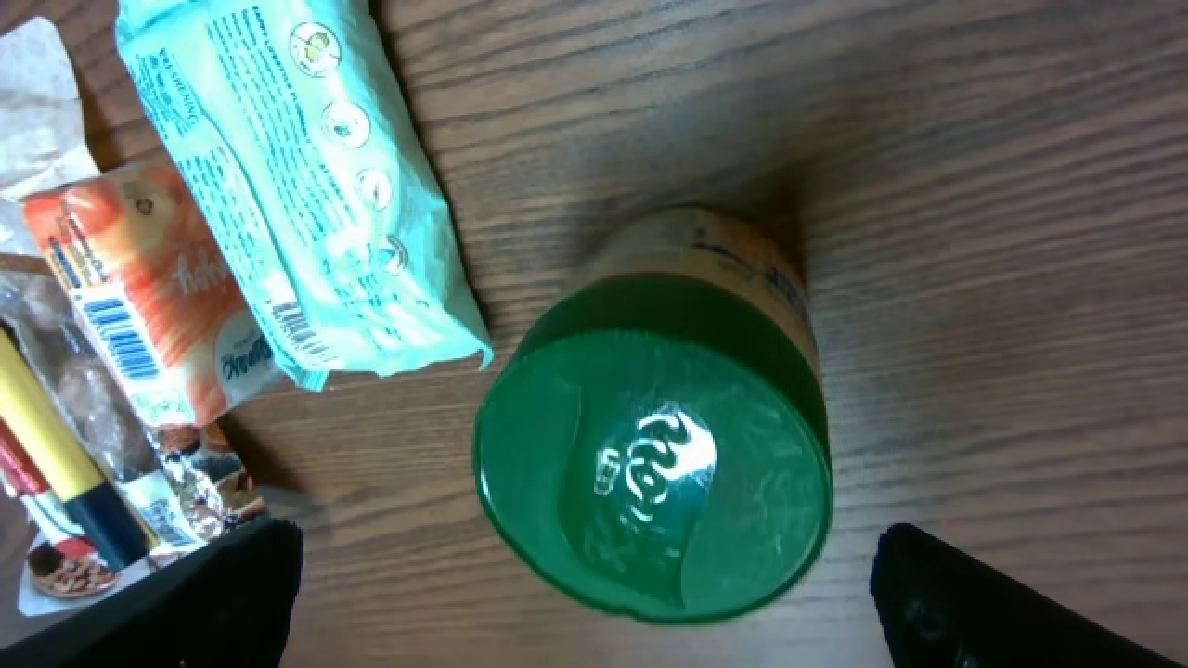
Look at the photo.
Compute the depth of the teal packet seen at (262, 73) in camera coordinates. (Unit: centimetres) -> 15.5 centimeters.
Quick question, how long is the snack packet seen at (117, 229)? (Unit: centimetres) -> 7.4 centimeters.
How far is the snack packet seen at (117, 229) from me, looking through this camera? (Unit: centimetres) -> 16.2 centimeters.
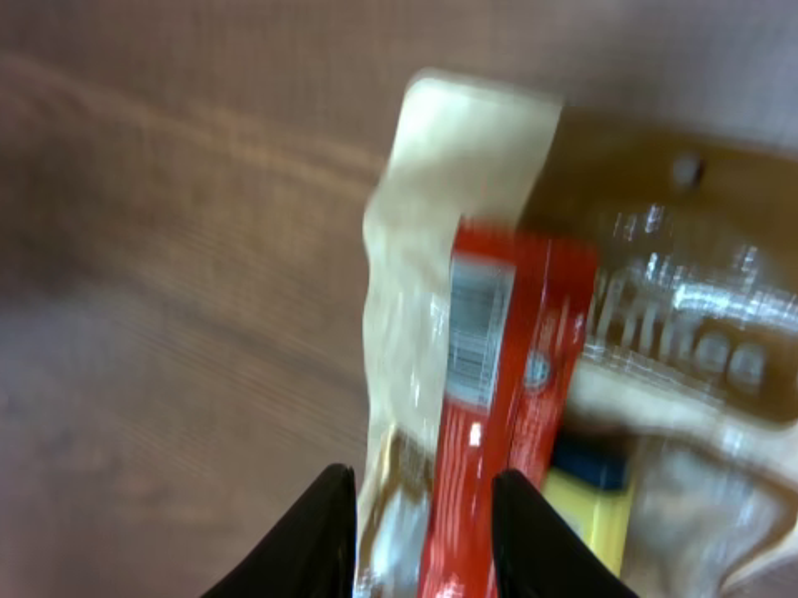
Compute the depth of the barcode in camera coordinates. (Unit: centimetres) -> 12.2 centimeters.
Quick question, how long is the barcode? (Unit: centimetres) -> 3.4 centimeters.
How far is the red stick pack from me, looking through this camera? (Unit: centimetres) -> 11.9 centimeters.
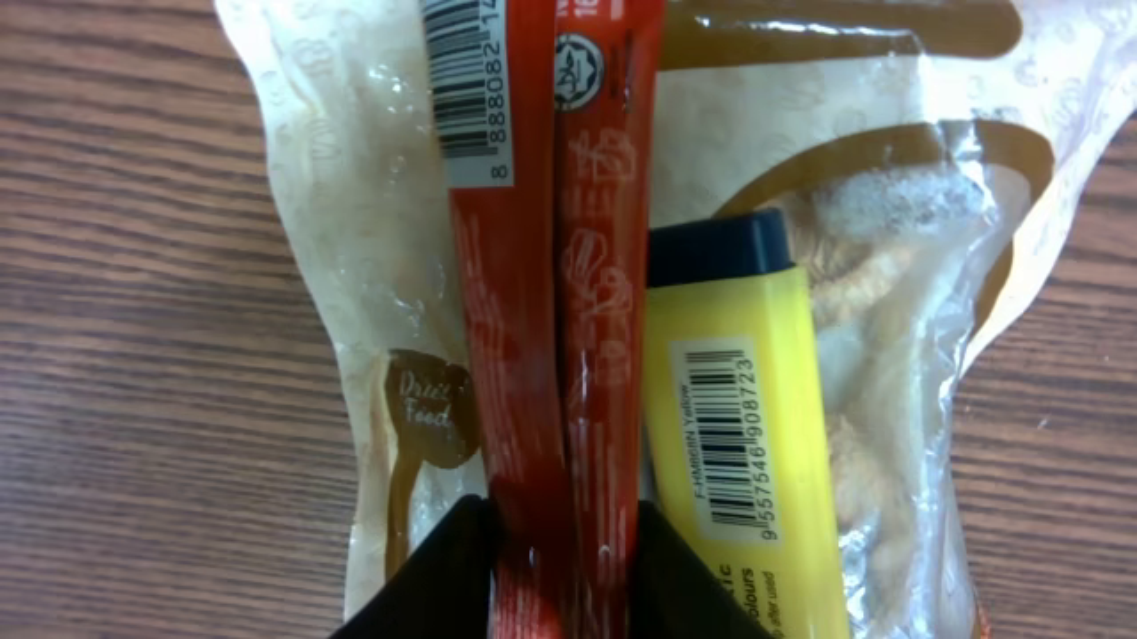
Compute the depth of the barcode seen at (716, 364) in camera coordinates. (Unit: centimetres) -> 8.5 centimeters.
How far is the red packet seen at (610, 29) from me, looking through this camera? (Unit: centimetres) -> 7.2 centimeters.
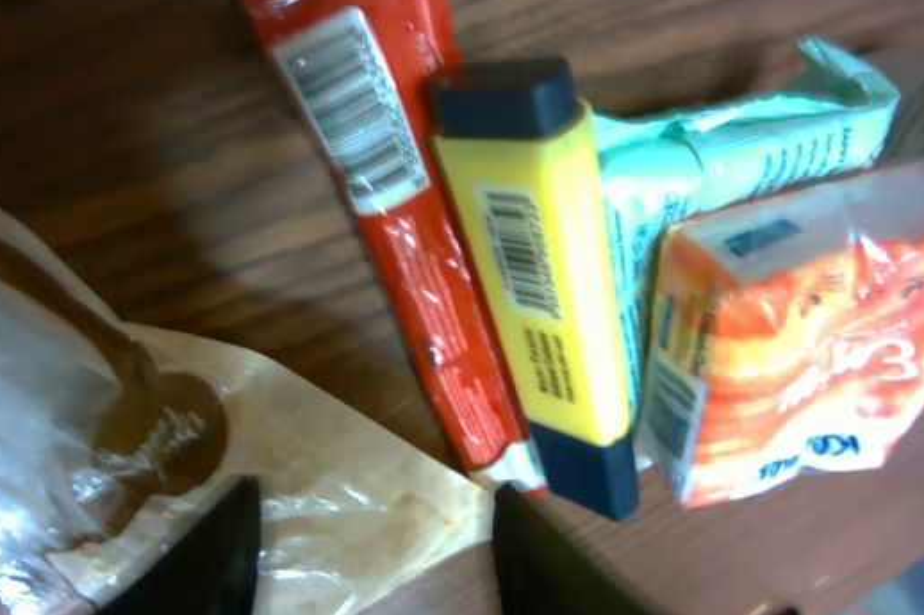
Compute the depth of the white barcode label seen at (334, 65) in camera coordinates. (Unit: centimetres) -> 8.6 centimeters.
